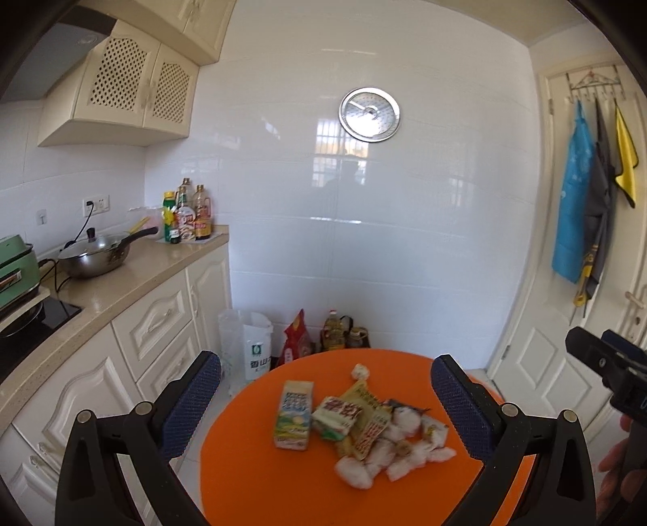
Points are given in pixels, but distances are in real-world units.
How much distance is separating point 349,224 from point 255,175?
58.9cm

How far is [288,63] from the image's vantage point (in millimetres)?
1011

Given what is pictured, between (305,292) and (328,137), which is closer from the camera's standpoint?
(328,137)

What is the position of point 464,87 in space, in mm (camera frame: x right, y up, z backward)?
(861, 1151, -1018)

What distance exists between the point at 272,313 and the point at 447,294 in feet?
3.791

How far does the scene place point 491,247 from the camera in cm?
141.4

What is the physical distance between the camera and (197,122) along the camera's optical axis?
112.1 cm

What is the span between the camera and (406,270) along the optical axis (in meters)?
1.483

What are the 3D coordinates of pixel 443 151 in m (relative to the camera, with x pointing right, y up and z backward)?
(0.695, 0.727, -1.201)

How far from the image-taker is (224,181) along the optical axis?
126.8cm

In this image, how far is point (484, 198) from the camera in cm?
129.7

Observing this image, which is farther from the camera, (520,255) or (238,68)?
(520,255)

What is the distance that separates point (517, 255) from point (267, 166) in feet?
5.610

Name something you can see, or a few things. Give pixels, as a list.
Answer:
- small carton [294,414]
- orange table [263,486]

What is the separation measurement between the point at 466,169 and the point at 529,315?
988 mm

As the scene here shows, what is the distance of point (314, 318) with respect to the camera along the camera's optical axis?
1596 mm

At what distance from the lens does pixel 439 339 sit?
1.676 metres
